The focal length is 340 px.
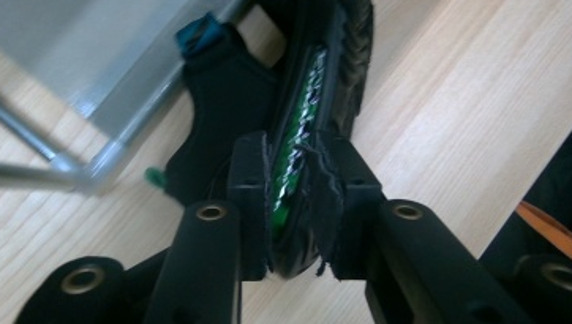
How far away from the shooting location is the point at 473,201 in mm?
214

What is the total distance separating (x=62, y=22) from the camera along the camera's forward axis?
0.195 m

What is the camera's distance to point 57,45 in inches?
7.62

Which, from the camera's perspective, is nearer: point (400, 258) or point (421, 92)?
point (400, 258)

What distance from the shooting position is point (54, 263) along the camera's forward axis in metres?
0.185

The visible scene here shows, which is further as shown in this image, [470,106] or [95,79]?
[470,106]

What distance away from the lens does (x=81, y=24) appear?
0.196m

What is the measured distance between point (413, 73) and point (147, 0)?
167mm

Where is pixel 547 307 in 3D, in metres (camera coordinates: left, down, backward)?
(-0.043, 0.024, -0.058)

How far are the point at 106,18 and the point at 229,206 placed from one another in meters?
0.178

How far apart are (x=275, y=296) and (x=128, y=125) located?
0.130 metres

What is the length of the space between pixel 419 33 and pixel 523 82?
73 millimetres

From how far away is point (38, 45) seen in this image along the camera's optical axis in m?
0.192

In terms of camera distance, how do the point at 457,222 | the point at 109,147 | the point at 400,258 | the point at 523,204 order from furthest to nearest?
the point at 523,204, the point at 457,222, the point at 109,147, the point at 400,258

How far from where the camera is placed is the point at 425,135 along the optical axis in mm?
214

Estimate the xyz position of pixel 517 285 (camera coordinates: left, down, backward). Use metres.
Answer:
(-0.042, 0.023, -0.064)

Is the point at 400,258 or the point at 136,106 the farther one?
the point at 136,106

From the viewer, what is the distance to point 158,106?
0.647ft

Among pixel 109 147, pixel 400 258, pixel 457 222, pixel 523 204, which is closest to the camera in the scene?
pixel 400 258

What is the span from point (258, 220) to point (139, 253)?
0.441 ft

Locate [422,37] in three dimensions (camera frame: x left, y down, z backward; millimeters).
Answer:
(-85, -78, -220)

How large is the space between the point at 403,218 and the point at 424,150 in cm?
15.0

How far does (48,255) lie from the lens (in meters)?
0.184
